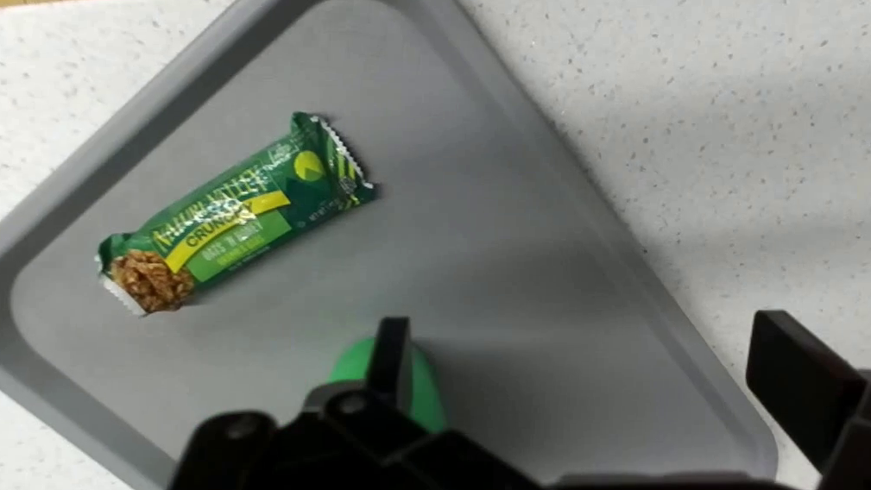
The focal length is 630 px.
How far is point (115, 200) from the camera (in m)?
0.317
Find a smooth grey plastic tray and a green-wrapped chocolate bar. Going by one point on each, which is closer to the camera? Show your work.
Smooth grey plastic tray: pixel (493, 252), depth ≈ 33.7 cm
Green-wrapped chocolate bar: pixel (297, 183), depth ≈ 29.9 cm
Depths: 29.9 < 33.7
Closer: green-wrapped chocolate bar
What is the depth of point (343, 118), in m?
0.308
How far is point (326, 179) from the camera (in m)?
0.305
